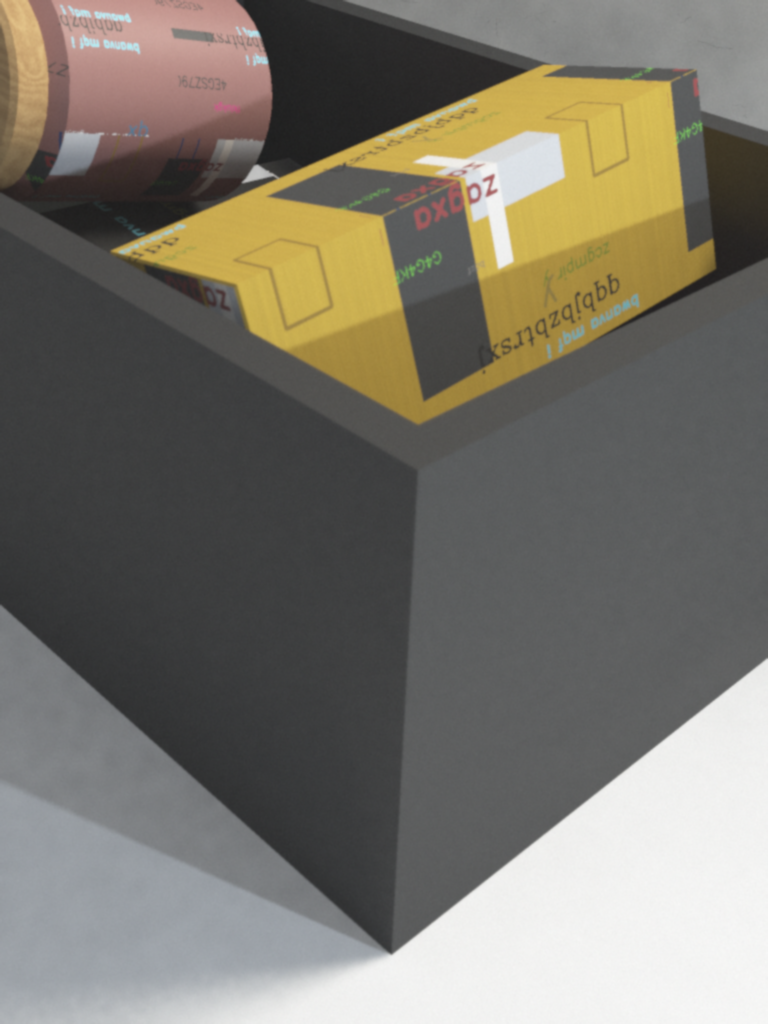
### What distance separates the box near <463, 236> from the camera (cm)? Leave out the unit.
41

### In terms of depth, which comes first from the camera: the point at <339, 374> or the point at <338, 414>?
point at <338, 414>

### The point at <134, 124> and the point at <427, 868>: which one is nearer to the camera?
point at <427, 868>

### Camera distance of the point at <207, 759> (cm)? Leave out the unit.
43

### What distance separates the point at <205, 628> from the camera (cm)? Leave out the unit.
40

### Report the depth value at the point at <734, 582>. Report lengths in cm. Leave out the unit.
45

